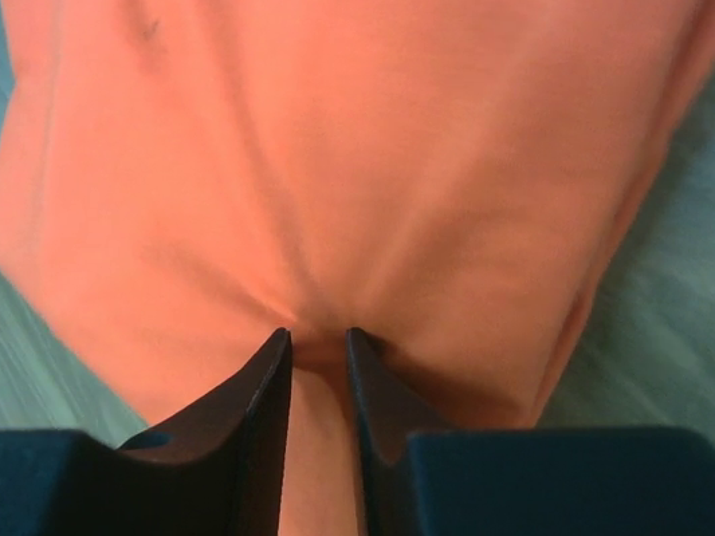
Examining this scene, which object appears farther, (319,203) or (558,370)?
(319,203)

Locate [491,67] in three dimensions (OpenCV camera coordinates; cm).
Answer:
(2.8, -4.2, 11.3)

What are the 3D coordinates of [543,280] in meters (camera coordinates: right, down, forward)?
(0.040, 0.003, 0.116)

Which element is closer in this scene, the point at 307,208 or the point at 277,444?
the point at 277,444

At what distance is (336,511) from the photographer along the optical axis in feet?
0.523

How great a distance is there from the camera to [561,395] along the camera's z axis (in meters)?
0.129

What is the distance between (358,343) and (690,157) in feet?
0.265

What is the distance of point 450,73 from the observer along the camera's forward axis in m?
0.119

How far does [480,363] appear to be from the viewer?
0.126 m

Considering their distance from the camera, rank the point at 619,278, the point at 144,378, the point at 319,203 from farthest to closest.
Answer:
1. the point at 144,378
2. the point at 319,203
3. the point at 619,278

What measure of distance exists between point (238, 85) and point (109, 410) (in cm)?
18.1

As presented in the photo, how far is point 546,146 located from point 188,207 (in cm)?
11.2

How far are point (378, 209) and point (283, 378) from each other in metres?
0.050

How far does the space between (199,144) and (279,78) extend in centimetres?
3.8

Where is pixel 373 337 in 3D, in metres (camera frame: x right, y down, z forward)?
(0.004, 0.018, 0.139)

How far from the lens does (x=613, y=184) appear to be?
108mm

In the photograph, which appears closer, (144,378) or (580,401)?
(580,401)

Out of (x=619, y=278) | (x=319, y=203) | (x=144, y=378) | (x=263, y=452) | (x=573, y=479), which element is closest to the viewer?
(x=573, y=479)

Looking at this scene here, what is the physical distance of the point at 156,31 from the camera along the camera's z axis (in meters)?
0.169

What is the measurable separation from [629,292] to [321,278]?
7.4 centimetres

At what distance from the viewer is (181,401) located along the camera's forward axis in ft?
0.598

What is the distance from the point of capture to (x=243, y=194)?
156mm

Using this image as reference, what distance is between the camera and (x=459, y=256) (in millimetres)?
124
